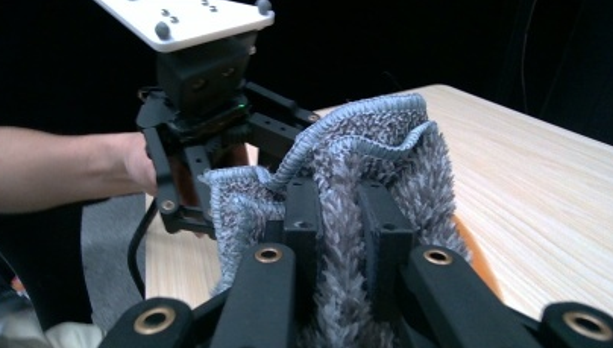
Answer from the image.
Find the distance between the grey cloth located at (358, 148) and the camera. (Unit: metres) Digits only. 0.094
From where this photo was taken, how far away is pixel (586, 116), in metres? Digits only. 1.344
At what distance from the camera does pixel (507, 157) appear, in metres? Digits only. 0.448
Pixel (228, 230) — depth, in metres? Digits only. 0.096
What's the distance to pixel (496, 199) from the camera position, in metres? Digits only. 0.373
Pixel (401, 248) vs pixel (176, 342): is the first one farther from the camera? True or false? True.
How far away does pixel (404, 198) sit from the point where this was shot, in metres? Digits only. 0.097
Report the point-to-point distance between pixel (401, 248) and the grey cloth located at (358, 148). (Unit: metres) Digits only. 0.033
